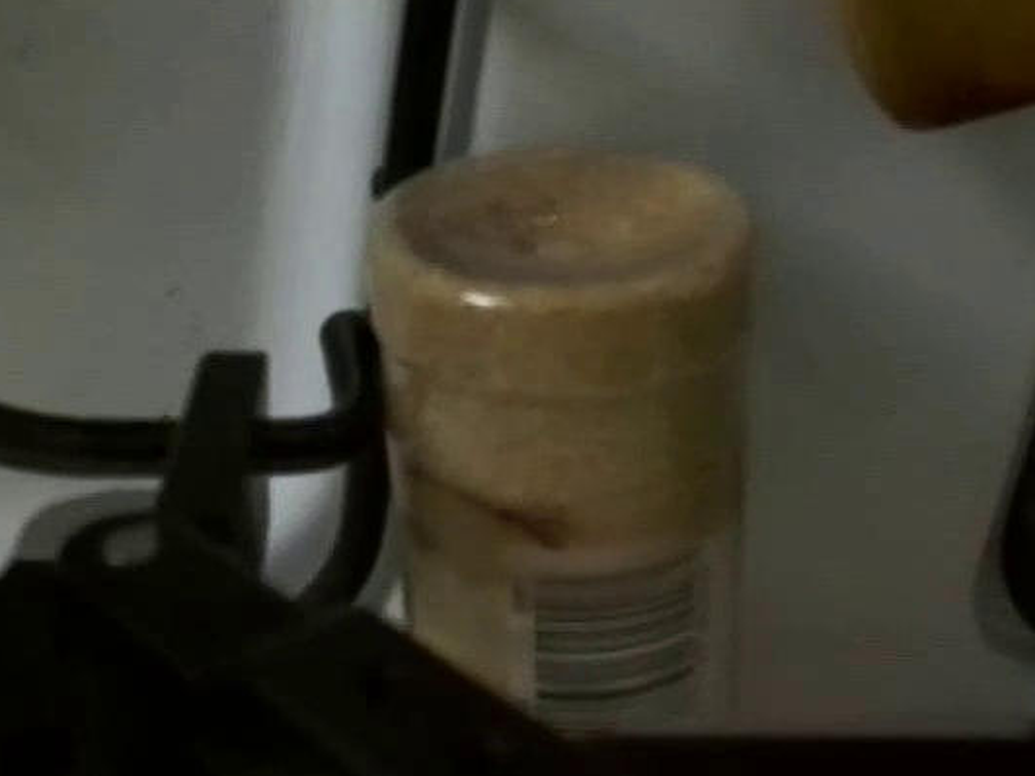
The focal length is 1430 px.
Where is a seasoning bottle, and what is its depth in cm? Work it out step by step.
Pixel: (552, 256)
Edges: (393, 434), (743, 446)
Size in the image = √((743 - 393)² + (446 - 434)²) = 350 px
Real size ≈ 3.9 cm
Depth = focal length × real size / size in the image = 1430 × 3.9 / 350 = 15.9 cm
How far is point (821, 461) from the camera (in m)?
0.22
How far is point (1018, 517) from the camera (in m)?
0.23
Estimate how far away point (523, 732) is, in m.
0.09
